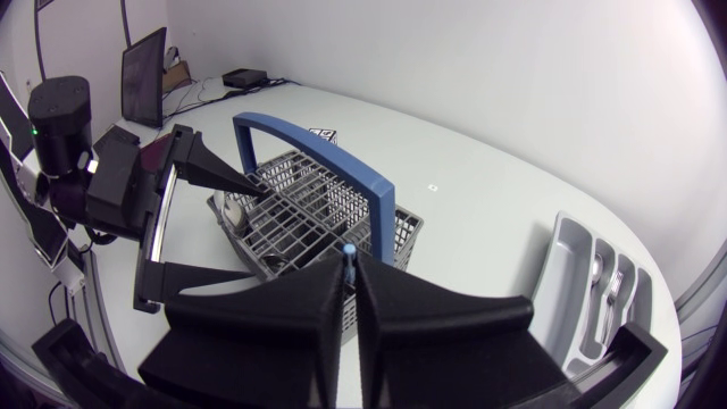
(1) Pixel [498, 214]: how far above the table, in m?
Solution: 0.000
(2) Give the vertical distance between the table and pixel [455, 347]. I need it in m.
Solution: 0.265
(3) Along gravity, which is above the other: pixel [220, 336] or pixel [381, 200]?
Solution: pixel [220, 336]
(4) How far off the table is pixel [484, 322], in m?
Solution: 0.270
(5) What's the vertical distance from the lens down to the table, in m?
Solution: 0.314
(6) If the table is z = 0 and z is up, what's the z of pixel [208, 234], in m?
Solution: 0.000
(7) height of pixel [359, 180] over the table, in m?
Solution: 0.210
